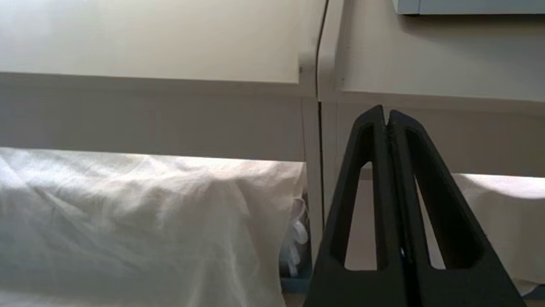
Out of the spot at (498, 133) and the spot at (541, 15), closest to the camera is the spot at (498, 133).
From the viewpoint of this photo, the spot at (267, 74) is 43.0cm away.
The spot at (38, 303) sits 86.1cm from the camera.
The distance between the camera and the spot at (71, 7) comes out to 55.1cm.
